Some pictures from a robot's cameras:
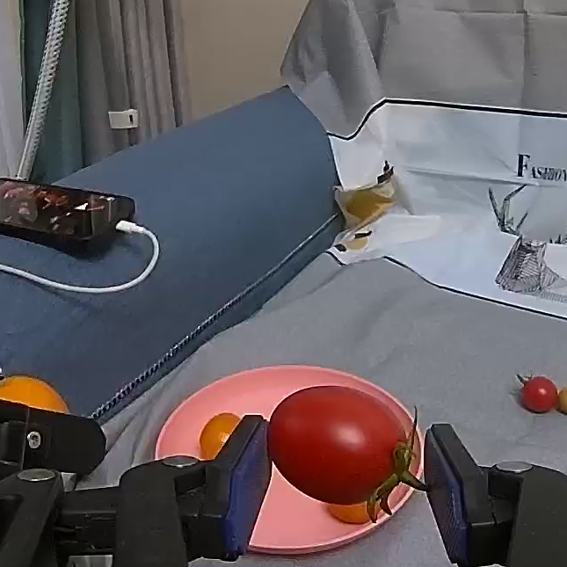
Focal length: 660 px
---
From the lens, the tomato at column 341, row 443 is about 128 millimetres away.
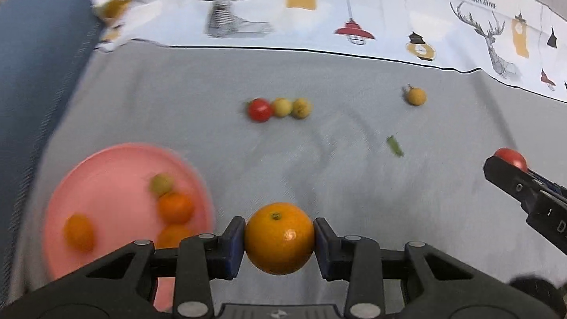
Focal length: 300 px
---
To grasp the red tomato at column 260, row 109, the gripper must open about 33 millimetres.
